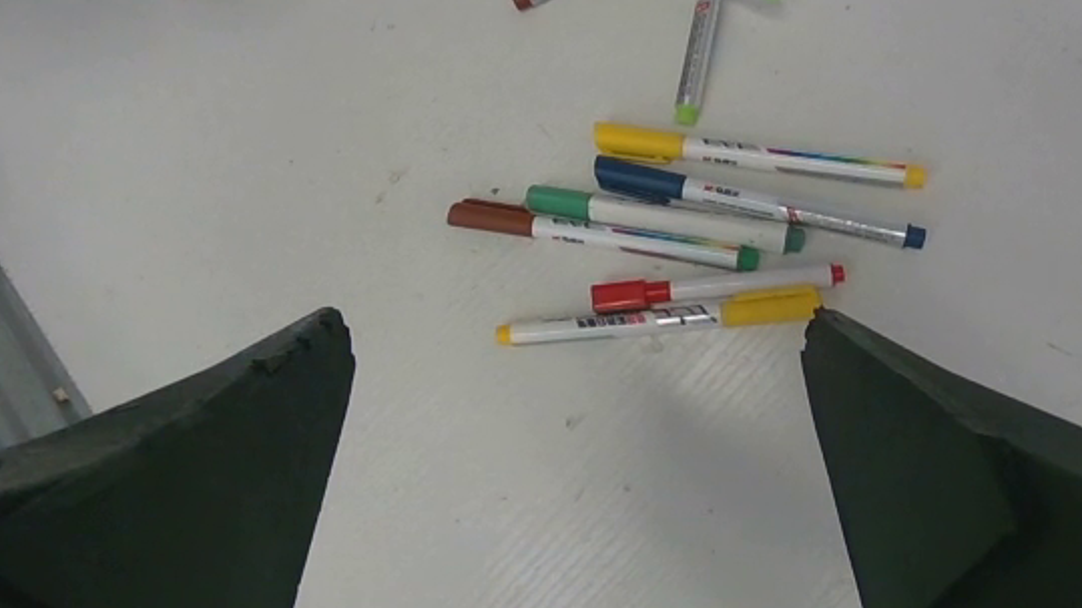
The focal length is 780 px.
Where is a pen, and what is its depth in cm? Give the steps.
Pixel: (619, 177)
Edges: (595, 171), (922, 244)
Apparent span = √((922 − 595)² + (244 − 171)²) = 335 px
True span ≈ 13.9 cm
Distance from the camera = focal length × true span ÷ apparent span = 780 × 13.9 ÷ 335 = 32.4 cm
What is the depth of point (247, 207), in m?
0.405
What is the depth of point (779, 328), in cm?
32.4
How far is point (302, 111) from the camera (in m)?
0.408
